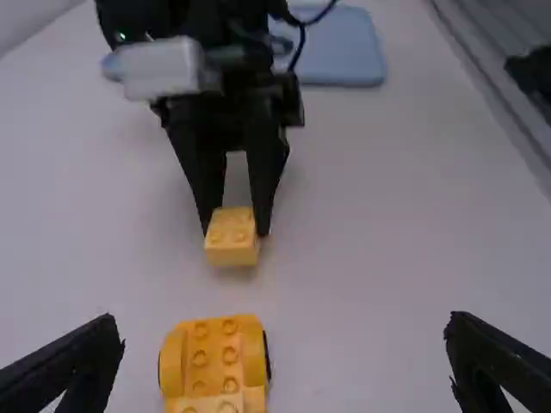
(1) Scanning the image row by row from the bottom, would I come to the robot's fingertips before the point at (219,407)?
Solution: No
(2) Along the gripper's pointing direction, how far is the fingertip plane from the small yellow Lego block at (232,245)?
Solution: 4.5 in
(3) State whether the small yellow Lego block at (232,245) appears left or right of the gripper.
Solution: Left
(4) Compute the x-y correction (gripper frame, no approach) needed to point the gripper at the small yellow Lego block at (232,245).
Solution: 1.3 in left / 1.7 in down
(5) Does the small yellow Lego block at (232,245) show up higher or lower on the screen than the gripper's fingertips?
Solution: Higher
